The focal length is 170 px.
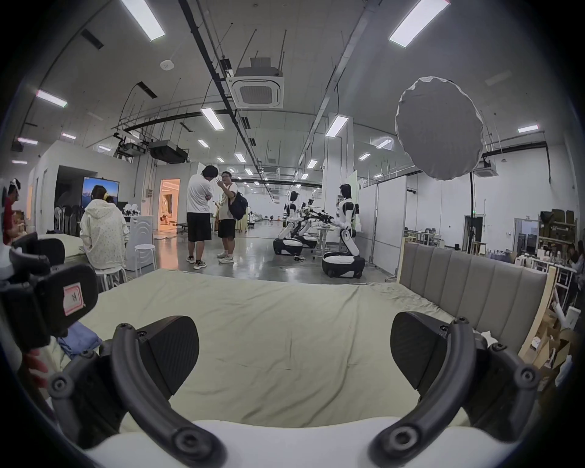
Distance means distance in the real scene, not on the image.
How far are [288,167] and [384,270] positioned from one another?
7712 millimetres

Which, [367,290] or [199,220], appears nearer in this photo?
[367,290]

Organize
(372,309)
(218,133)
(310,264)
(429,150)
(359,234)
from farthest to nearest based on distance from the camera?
1. (218,133)
2. (359,234)
3. (310,264)
4. (429,150)
5. (372,309)

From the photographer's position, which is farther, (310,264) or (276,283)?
(310,264)

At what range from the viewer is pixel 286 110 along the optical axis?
19.469 ft

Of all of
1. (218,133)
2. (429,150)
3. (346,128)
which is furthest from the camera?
(218,133)

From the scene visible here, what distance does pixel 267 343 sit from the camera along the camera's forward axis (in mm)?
547

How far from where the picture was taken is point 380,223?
10.747 feet

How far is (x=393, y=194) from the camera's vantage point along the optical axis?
279.9 centimetres

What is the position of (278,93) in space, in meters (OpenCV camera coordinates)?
(-0.271, -2.670, 2.575)

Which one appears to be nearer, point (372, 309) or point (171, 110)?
point (372, 309)

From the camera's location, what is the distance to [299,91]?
15.213 ft

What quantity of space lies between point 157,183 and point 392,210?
8868 millimetres

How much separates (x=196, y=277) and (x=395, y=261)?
9.714 feet

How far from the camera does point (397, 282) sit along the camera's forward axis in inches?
49.71

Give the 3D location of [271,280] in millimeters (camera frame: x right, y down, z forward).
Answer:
(-311, 697, 2534)

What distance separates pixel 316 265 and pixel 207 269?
2113mm

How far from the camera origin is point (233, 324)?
0.64 meters

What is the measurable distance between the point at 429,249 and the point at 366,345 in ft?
2.62

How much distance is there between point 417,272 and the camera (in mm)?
1017

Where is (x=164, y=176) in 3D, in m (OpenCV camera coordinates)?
(-5.798, -2.585, 6.176)

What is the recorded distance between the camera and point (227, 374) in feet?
1.22

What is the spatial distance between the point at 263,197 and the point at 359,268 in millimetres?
6594
